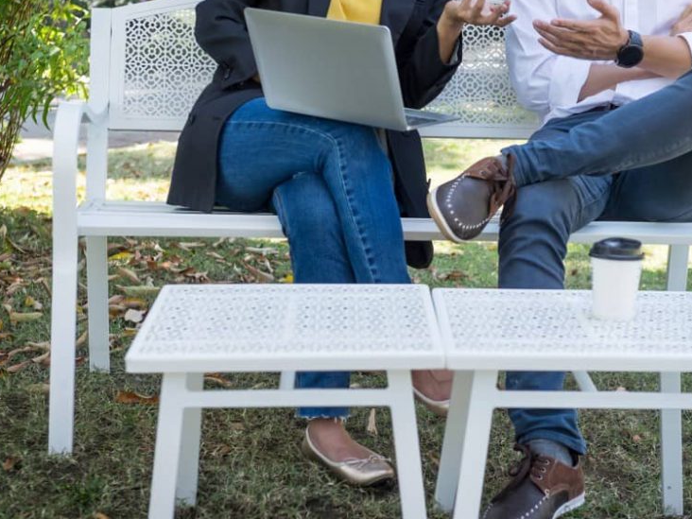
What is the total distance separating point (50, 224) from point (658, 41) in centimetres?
257

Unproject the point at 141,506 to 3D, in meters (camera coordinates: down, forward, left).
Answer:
(0.49, 2.20, 0.41)

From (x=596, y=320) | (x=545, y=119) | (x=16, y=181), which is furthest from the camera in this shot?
(x=16, y=181)

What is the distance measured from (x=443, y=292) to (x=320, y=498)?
55 cm

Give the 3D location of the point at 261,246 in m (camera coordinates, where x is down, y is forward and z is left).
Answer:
(-0.05, 4.25, 0.33)

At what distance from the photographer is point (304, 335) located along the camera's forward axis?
1.73m

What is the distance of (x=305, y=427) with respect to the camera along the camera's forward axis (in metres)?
2.62

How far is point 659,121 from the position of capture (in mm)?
2295

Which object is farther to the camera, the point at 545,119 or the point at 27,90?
the point at 27,90

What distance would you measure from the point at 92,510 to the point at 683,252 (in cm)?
148

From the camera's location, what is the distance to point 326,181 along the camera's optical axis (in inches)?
95.8

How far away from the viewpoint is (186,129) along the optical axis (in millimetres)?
2634

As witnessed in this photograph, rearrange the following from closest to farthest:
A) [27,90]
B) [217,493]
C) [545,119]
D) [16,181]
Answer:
[217,493] < [545,119] < [27,90] < [16,181]

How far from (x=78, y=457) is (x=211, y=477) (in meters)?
0.31

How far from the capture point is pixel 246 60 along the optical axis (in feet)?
8.68

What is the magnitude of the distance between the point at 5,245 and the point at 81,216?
160 cm

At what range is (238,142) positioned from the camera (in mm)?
2537

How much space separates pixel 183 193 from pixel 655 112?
1.09 metres

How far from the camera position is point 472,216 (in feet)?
7.62

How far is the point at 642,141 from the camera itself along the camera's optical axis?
7.59 feet

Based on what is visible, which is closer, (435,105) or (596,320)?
(596,320)

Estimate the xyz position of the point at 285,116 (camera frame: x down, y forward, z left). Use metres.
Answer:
(-0.33, 2.50, 0.14)

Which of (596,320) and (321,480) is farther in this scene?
(321,480)
